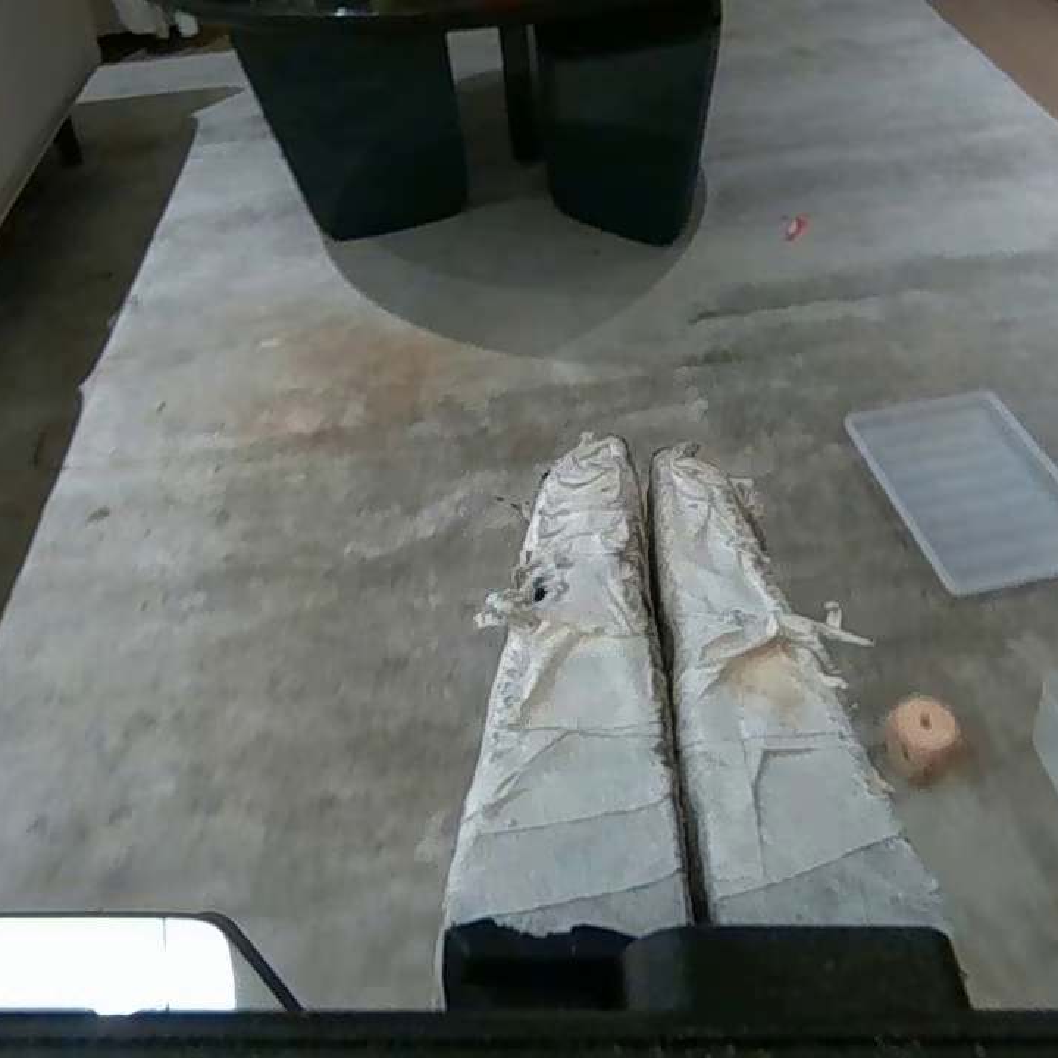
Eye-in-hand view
Prompt: i need the depth for the smooth round-cornered beige die
(in m) Tell me briefly.
Response: It's roughly 0.764m from the lens.

Prompt: For my lab report, what is the width of the smooth round-cornered beige die? (in m) Tell me briefly.
Response: Close to 0.068m.

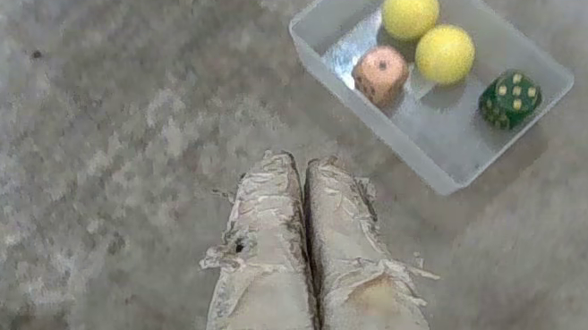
Prompt: i need the depth for the pinkish-beige die near (379, 75)
(in m) Tell me briefly.
Response: It's roughly 0.657m from the lens.

Prompt: For my lab report, what is the width of the pinkish-beige die near (379, 75)? (in m) Tell me briefly.
Response: Close to 0.061m.

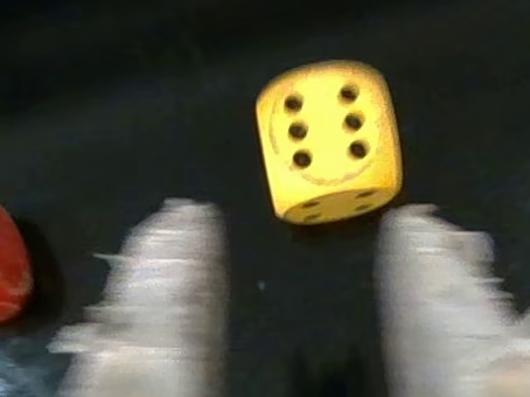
Prompt: i need the depth for the yellow die
(in m) Tell me briefly.
Response: It's roughly 0.293m from the lens.

Prompt: For my lab report, what is the width of the yellow die? (in m) Tell me briefly.
Response: Close to 0.054m.

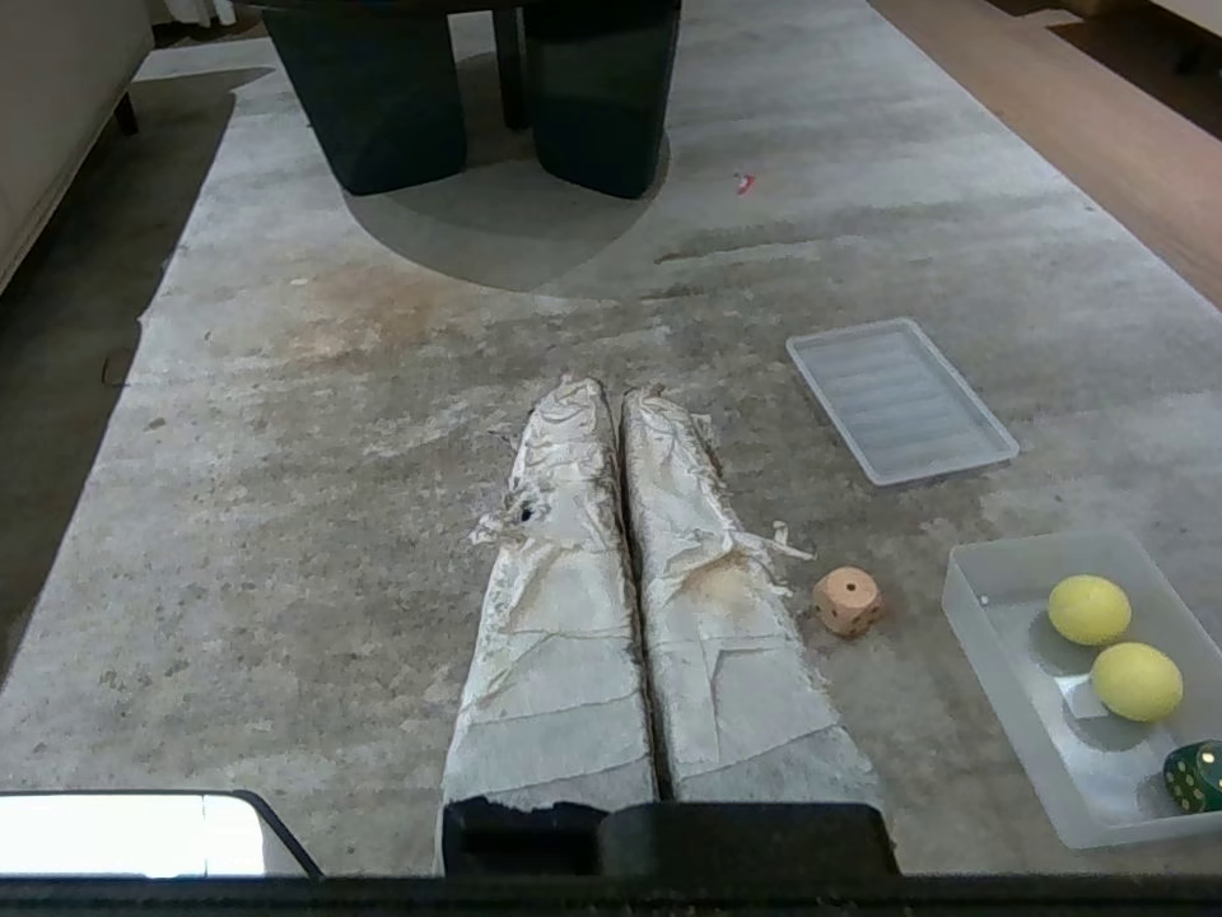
Prompt: i need the depth for the flat ribbed translucent panel
(in m) Tell me briefly.
Response: It's roughly 1.036m from the lens.

